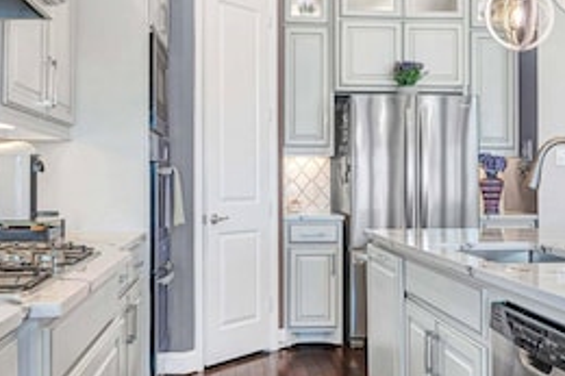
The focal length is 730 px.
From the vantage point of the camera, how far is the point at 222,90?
459 centimetres

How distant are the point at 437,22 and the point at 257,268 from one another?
93.4 inches

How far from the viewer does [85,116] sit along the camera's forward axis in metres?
3.54

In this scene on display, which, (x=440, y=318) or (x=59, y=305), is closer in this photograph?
(x=59, y=305)

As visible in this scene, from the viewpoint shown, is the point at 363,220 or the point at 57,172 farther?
the point at 363,220

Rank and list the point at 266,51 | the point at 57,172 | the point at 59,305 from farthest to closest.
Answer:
the point at 266,51
the point at 57,172
the point at 59,305

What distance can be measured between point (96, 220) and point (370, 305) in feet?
4.55

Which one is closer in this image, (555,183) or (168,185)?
(168,185)

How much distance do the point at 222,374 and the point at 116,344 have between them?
6.58 feet

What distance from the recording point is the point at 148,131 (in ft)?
11.7

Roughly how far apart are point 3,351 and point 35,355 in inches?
5.6

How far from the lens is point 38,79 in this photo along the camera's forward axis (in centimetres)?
275

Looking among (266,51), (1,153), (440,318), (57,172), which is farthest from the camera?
(266,51)

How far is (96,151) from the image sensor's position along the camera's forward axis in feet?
11.6

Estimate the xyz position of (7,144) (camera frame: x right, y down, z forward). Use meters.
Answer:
(-1.22, -0.19, 3.29)

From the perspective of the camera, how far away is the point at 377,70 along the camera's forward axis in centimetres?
556

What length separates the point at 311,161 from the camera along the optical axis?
228 inches

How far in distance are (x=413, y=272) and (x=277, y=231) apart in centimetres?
239

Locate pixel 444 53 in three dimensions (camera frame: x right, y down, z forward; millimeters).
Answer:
(1238, -1025, 5601)

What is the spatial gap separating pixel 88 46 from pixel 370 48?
259 centimetres

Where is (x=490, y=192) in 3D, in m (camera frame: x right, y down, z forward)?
(1.57, 0.04, 5.52)

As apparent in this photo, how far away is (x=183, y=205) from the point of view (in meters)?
4.30

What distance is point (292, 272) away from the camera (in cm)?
526
